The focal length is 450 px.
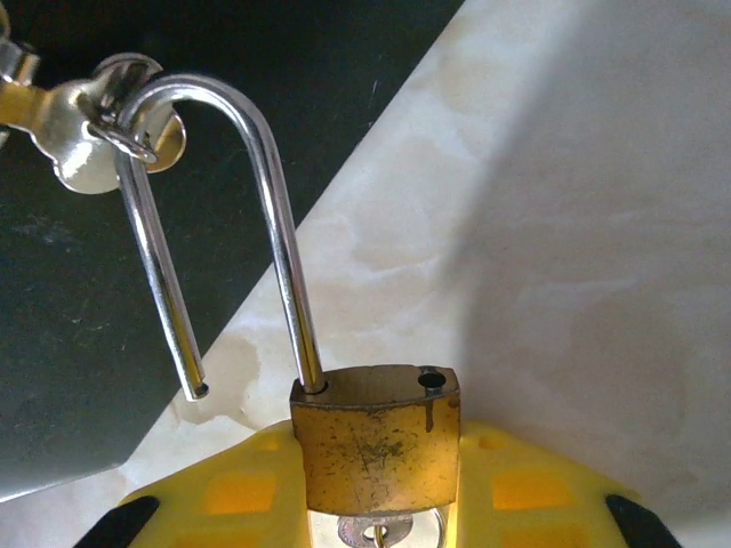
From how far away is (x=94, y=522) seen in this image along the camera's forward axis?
0.155 m

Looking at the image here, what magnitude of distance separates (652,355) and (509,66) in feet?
0.213

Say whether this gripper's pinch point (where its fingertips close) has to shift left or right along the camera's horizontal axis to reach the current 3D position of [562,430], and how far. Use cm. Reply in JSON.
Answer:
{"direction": "right", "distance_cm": 3.7}

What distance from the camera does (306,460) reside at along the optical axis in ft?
0.267

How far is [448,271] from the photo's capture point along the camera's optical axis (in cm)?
9.9

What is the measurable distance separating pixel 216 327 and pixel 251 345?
0.013m

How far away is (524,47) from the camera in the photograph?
0.094 m

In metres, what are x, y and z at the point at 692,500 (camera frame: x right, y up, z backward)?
(0.056, -0.039, -0.076)

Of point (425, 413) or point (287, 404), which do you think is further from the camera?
point (287, 404)

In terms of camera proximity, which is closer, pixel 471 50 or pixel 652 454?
pixel 652 454

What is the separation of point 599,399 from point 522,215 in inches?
1.52

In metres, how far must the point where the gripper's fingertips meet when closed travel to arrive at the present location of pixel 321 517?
0.031

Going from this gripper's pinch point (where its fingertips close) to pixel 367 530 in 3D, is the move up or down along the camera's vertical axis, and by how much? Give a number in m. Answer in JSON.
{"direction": "down", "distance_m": 0.017}

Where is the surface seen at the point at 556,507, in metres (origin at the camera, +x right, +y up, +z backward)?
(0.027, -0.033, -0.062)

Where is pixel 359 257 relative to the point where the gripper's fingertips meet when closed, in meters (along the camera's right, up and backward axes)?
(-0.003, 0.040, -0.017)

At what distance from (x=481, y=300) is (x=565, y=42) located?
2.19 inches

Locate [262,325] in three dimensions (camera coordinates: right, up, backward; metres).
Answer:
(-0.029, -0.014, -0.124)

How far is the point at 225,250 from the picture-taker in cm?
11.1

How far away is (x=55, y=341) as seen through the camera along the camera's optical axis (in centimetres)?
9.8

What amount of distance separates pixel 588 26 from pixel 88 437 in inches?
6.41

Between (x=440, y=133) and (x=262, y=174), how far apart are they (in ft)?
0.155

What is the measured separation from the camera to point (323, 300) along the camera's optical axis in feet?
0.375

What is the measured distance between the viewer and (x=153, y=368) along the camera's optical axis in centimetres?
12.4

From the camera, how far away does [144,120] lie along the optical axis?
0.071 m

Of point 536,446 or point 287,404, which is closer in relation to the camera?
point 536,446
